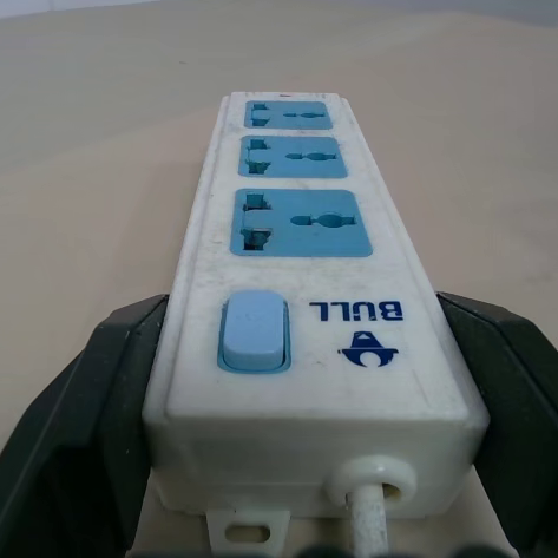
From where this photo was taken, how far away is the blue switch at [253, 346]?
7.7 centimetres.
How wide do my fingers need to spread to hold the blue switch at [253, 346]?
1.2 centimetres.
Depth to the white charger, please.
7.4 centimetres.
